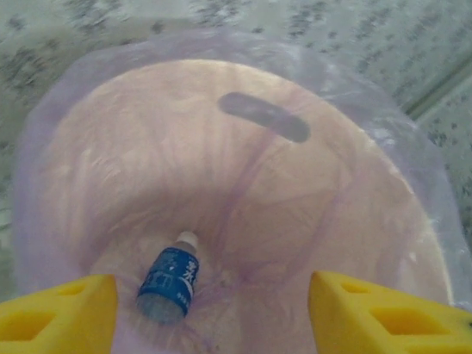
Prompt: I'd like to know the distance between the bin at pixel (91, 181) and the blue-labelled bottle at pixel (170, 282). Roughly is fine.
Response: 19 centimeters

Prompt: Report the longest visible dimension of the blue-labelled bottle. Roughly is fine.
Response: 12 centimeters

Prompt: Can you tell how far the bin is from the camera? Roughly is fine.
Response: 26 centimeters

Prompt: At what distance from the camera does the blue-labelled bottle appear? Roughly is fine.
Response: 40 centimeters

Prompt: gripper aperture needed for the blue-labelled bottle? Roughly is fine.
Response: 6 centimeters

